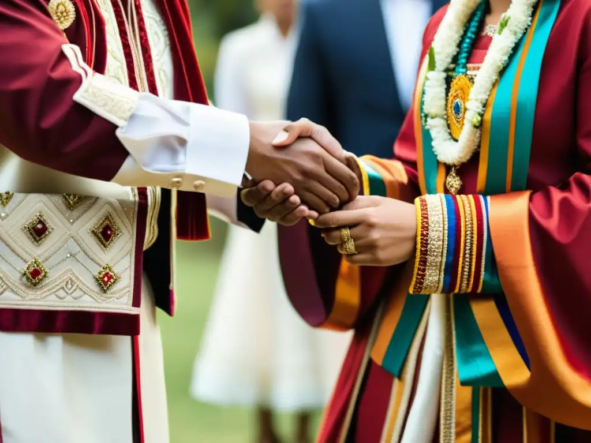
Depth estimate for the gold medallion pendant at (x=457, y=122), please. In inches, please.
Its depth is about 57.9 in.
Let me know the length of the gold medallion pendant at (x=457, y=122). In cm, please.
I make the gold medallion pendant at (x=457, y=122) about 14.5 cm.
